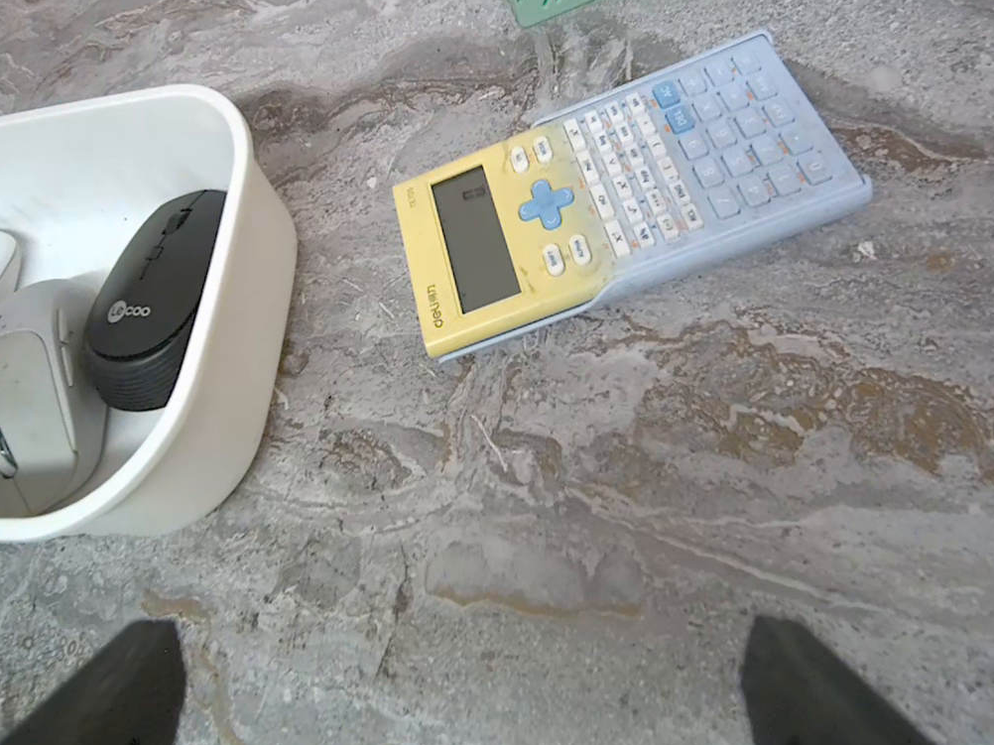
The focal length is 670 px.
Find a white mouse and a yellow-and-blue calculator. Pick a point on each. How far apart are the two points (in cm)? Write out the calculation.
White mouse: at (26, 417), depth ~ 25.8 cm
Yellow-and-blue calculator: at (694, 165), depth ~ 24.9 cm
Difference across the image ~ 27.1 cm
Depth difference = 25.8 - 24.9 = 0.9 cm
Straight-line distance = sqrt(difference across the image**2 + depth difference**2) = sqrt(27.1**2 + 0.9**2) = 27.1 cm
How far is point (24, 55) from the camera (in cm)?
45.4
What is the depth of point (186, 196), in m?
0.316
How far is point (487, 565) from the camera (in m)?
0.223
